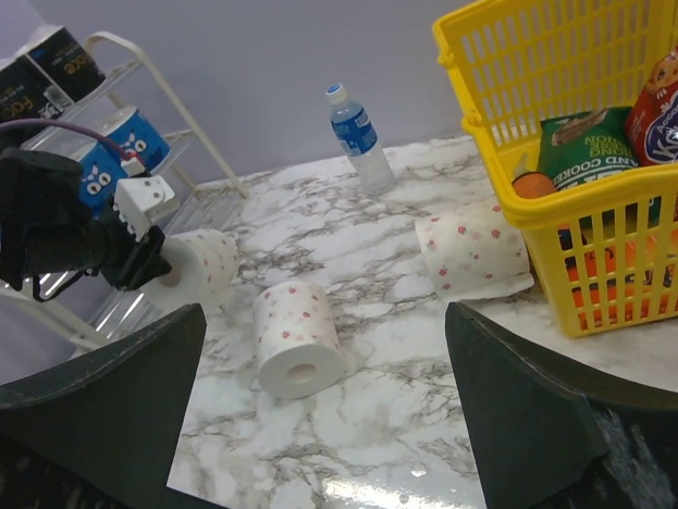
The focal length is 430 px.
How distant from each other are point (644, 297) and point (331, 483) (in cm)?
37.6

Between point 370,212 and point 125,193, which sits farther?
point 370,212

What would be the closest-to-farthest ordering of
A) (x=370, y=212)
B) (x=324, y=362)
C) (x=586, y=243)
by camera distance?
(x=586, y=243), (x=324, y=362), (x=370, y=212)

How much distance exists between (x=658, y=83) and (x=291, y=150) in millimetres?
708

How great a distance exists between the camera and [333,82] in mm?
836

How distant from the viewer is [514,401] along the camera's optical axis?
91mm

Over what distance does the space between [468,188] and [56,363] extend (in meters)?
0.897

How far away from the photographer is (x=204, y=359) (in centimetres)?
70.2

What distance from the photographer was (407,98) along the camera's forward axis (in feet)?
2.668

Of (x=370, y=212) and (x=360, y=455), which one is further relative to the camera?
(x=370, y=212)

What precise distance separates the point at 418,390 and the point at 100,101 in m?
0.798

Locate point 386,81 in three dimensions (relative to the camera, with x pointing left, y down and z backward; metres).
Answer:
(-0.090, -0.326, -0.802)

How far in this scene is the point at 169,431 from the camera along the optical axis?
0.387 feet

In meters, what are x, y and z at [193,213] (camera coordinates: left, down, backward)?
(0.368, -0.103, -1.078)

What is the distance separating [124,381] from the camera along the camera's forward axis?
95mm

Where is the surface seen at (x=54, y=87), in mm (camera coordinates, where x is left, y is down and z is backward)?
(483, -284, -720)

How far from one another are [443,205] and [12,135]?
0.709m

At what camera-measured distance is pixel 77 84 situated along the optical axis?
73.5 centimetres

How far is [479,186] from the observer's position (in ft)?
2.310

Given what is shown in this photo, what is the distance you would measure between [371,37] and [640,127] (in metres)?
0.452

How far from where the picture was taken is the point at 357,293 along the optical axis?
0.658 metres

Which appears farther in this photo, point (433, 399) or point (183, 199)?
point (183, 199)

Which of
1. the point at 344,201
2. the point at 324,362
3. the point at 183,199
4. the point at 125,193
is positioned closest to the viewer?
the point at 125,193
